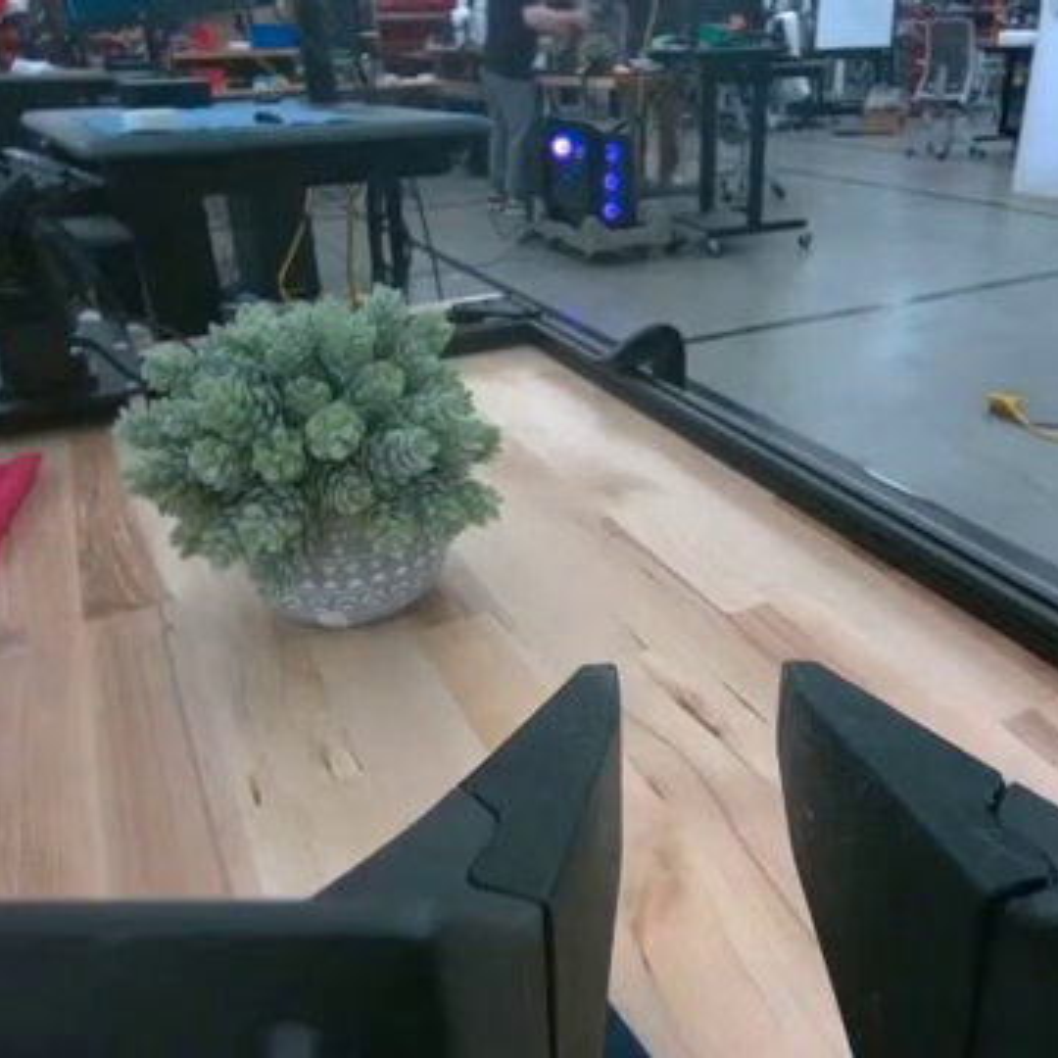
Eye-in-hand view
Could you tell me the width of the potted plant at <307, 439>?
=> The potted plant at <307, 439> is roughly 12.9 cm across.
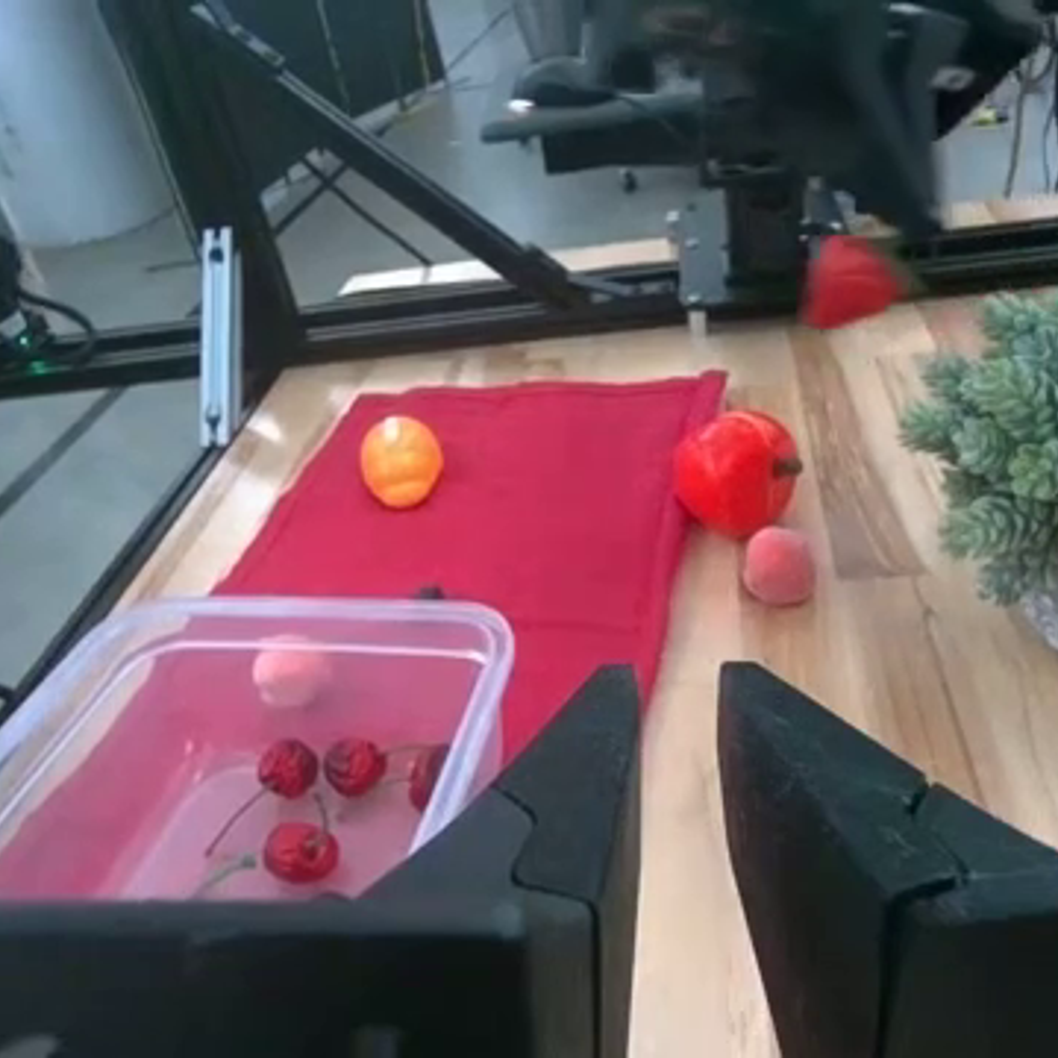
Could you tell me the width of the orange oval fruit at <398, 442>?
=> The orange oval fruit at <398, 442> is roughly 4.3 cm across.
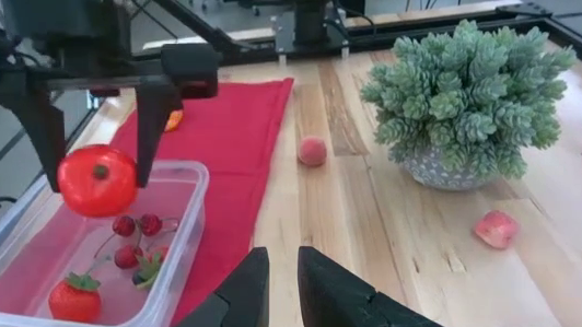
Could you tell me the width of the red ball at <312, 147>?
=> The red ball at <312, 147> is roughly 3.0 cm across.
